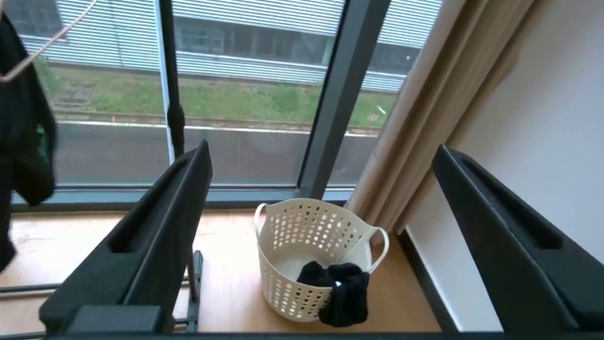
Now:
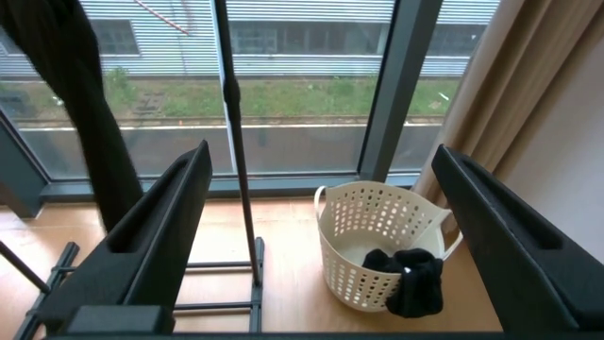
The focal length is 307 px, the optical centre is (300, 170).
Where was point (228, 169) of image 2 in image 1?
hidden
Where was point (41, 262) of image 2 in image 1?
out of view
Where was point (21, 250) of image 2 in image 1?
out of view
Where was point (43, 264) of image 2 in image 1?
out of view
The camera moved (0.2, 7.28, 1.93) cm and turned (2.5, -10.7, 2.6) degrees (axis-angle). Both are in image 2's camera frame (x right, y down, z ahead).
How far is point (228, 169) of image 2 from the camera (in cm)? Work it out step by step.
Same point in image 1: hidden, so can't triangulate
Depth ≈ 137.4 cm
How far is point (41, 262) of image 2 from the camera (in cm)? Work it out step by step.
Same point in image 1: out of view, so can't triangulate
Depth ≈ 105.9 cm
